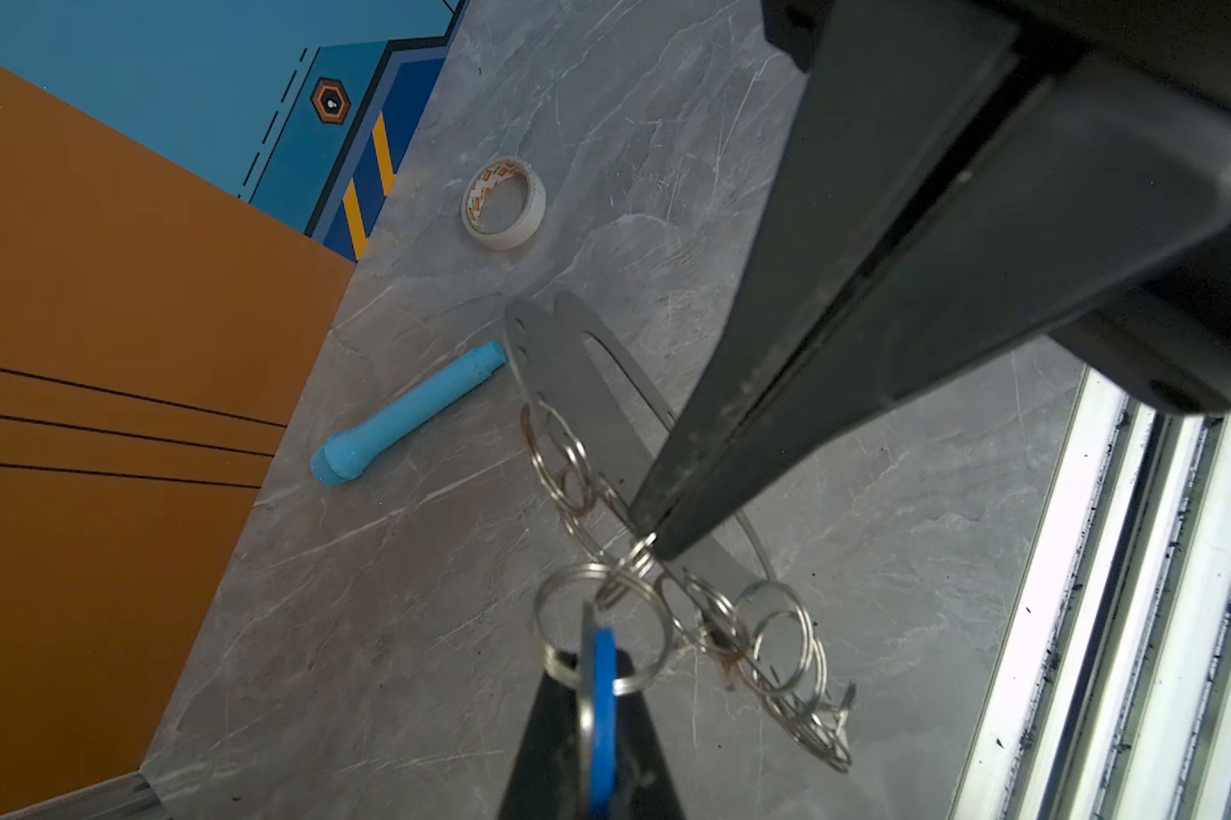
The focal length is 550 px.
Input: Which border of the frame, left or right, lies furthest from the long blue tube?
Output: right
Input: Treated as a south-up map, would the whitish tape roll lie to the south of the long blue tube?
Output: yes
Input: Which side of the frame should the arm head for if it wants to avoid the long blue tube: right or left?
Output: right
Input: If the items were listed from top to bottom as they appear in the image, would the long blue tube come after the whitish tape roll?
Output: yes
